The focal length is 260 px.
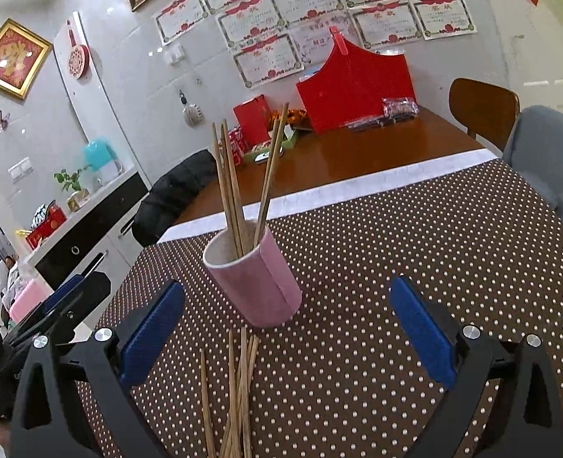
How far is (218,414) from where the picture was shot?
225 millimetres

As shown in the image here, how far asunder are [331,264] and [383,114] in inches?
27.30

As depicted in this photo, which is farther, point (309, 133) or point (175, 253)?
point (309, 133)

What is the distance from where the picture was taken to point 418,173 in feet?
1.41

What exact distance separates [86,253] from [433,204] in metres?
1.36

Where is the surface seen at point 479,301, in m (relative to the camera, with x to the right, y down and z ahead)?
(0.207, 0.082, 0.206)

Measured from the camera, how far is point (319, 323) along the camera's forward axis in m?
0.28

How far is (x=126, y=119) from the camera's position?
1222mm

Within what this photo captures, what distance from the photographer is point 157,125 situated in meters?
1.22

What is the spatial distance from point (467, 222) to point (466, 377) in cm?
32.6

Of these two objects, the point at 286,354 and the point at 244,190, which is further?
the point at 244,190

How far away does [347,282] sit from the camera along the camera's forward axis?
31.5 cm

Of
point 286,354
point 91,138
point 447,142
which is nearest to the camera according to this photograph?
point 286,354

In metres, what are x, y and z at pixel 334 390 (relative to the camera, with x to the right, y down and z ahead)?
(0.049, 0.157, 0.211)

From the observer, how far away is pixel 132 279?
525 millimetres

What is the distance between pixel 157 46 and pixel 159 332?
4.595 ft

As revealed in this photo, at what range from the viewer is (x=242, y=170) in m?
0.87

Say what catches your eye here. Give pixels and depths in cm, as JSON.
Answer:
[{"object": "pink cup", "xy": [256, 279], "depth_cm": 26.3}, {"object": "wooden chair", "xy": [483, 111], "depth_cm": 58.0}]
